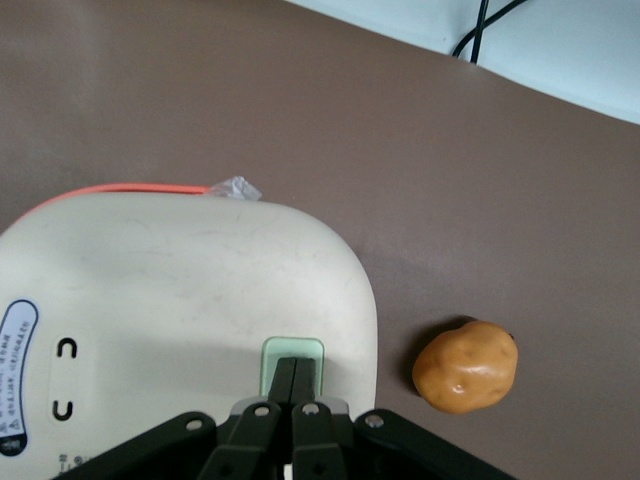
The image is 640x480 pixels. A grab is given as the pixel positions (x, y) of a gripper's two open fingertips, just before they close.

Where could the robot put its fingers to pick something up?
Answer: [[448, 318], [475, 411]]

